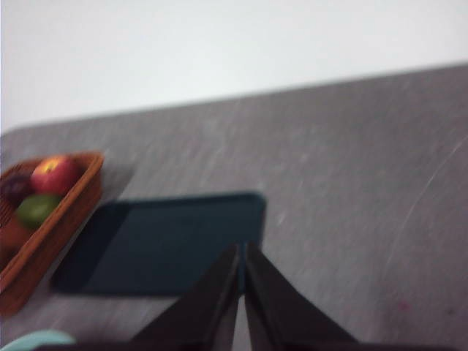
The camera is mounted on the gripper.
closest to fingertips between the wicker basket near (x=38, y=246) and the mint-green bowl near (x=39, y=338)	The mint-green bowl
